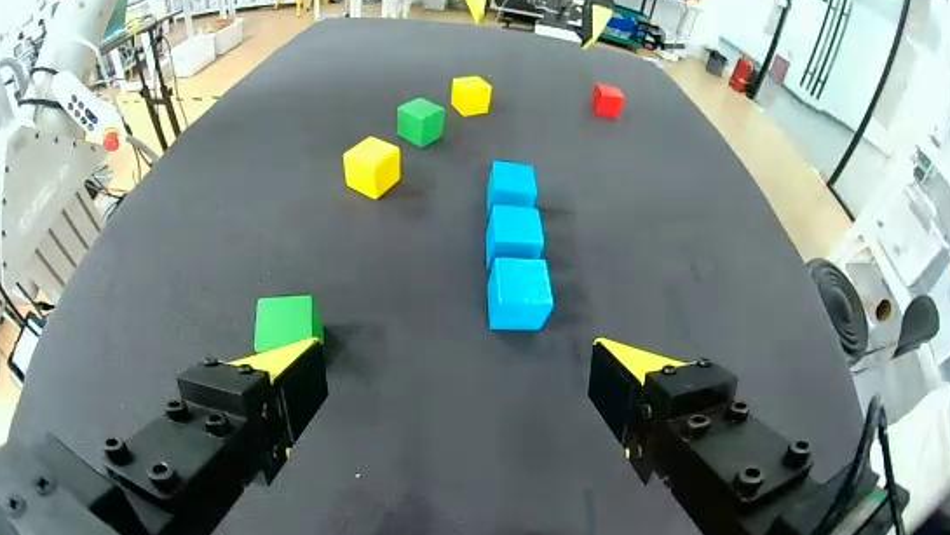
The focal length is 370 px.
Which horizontal direction in the image must a gripper holding the yellow cube at <373, 162> go to deliver it to the free blue cube at <520, 293>, left or right?
right
Does the free blue cube at <520, 293> sit sideways between the yellow cube at <373, 162> and the image's left edge?
no
Discarding the one that sits higher in the picture, which of the yellow cube at <373, 162> or the free blue cube at <520, 293> is kept?
the free blue cube
